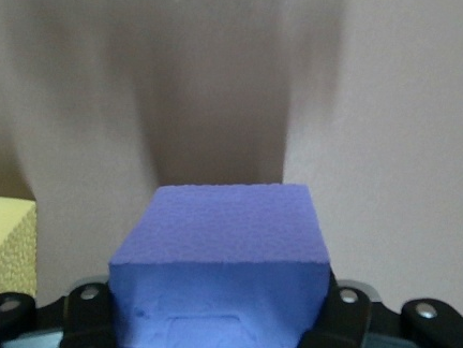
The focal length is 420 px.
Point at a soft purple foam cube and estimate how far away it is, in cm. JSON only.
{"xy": [221, 272], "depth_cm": 11.4}
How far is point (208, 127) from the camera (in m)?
0.196
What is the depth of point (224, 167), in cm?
20.3
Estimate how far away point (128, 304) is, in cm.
11.5
